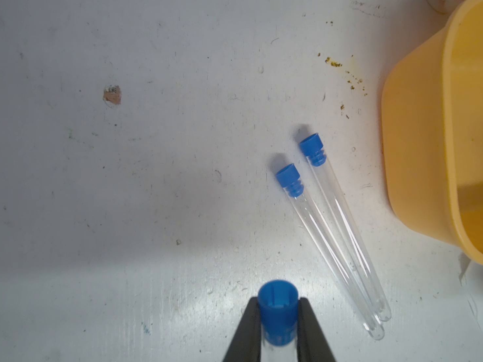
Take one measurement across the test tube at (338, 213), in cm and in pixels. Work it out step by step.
Physical size ~ 16.7 cm
Edges: (307, 137), (383, 320)
Size in the image = sqrt((383 - 307)**2 + (320 - 137)**2) = 198 px
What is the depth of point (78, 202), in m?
0.133
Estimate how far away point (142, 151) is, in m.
0.142
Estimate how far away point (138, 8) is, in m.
0.141
